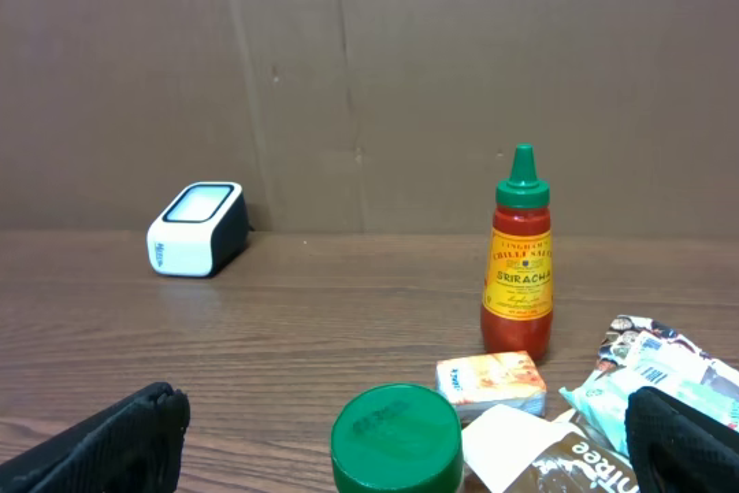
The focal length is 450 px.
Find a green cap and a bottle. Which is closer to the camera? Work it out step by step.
Green cap: pixel (396, 436), depth ≈ 21.6 cm
Bottle: pixel (517, 289), depth ≈ 35.5 cm
Compare the depths: 21.6 < 35.5
Answer: green cap
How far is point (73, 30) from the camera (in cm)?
60.4
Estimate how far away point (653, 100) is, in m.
0.52
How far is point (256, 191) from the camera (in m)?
0.66
